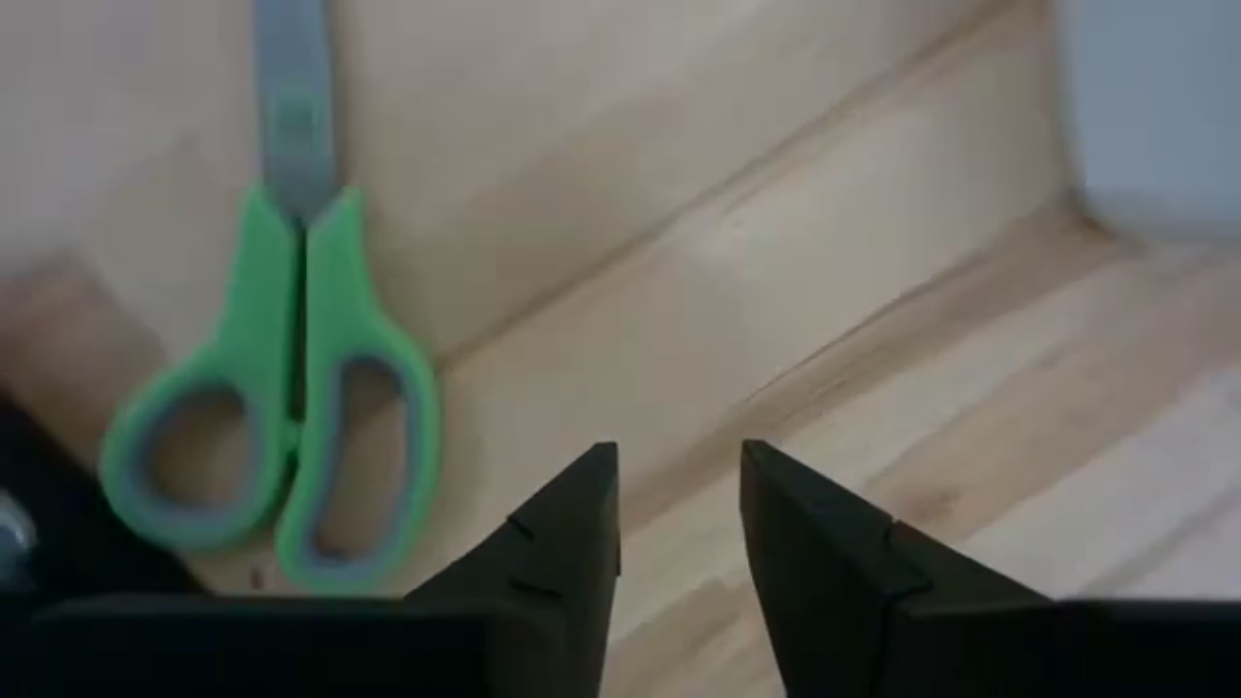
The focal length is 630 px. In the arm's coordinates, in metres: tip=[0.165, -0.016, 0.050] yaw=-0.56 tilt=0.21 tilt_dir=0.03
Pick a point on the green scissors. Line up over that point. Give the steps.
Green scissors: at (299, 264)
Going straight down, the gripper lands at: (624, 372)
Error right in the picture ≈ -0.078 m
Error up in the picture ≈ 0.030 m
Picture right, in the arm's axes = (cos(yaw), sin(yaw)) = (cos(-0.56), sin(-0.56)) = (0.847, -0.531)
Picture up, in the arm's axes = (-sin(yaw), cos(yaw)) = (0.531, 0.847)
Move = error right × picture right + error up × picture up = -0.078 × (0.847, -0.531) + 0.030 × (0.531, 0.847) = (-0.050, 0.067) m
New position = tip + move = (0.165, -0.016) + (-0.050, 0.067) = (0.115, 0.051) m
Distance to move = √((-0.050)² + 0.067²) = 0.084 m
Already lined up (within 0.02 m)? 0.084 ≥ 0.02, so no
